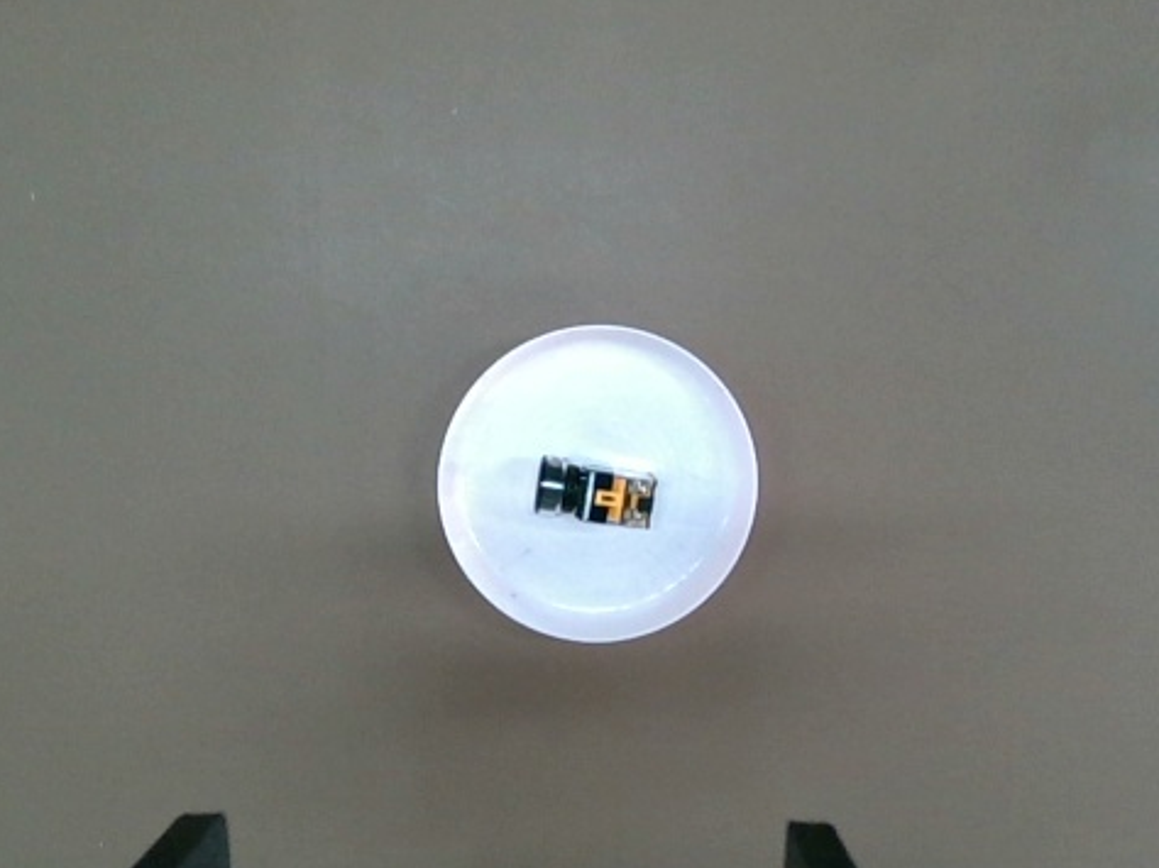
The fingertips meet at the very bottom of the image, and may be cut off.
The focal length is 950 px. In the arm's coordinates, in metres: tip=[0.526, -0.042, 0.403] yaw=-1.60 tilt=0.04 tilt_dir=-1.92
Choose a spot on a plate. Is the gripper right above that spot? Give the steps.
Plate: pixel (497, 570)
Where the gripper would land: (529, 514)
Offset right in the image ≈ -0.020 m
Offset up in the image ≈ -0.034 m
Image right, in the arm's axes = (cos(yaw), sin(yaw)) = (cos(-1.60), sin(-1.60)) = (-0.029, -1.000)
Image up, in the arm's axes = (-sin(yaw), cos(yaw)) = (1.000, -0.029)
Move = offset right × image right + offset up × image up = -0.020 × (-0.029, -1.000) + (-0.034) × (1.000, -0.029) = (-0.033, 0.021) m
Target = tip + move = (0.526, -0.042) + (-0.033, 0.021) = (0.493, -0.021) m
Length of the move = √((-0.033)² + 0.021²) = 0.039 m
Lined up (within 0.02 m)? 0.039 ≥ 0.02, so no
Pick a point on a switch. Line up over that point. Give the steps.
Switch: pixel (597, 495)
Where the gripper would land: (529, 514)
Offset right in the image ≈ 0.039 m
Offset up in the image ≈ 0.015 m
Image right, in the arm's axes = (cos(yaw), sin(yaw)) = (cos(-1.60), sin(-1.60)) = (-0.029, -1.000)
Image up, in the arm's axes = (-sin(yaw), cos(yaw)) = (1.000, -0.029)
Move = offset right × image right + offset up × image up = 0.039 × (-0.029, -1.000) + 0.015 × (1.000, -0.029) = (0.014, -0.039) m
Target = tip + move = (0.526, -0.042) + (0.014, -0.039) = (0.540, -0.081) m
Length of the move = √(0.014² + (-0.039)²) = 0.041 m
Lined up to begin with (within 0.02 m)? 0.041 ≥ 0.02, so no
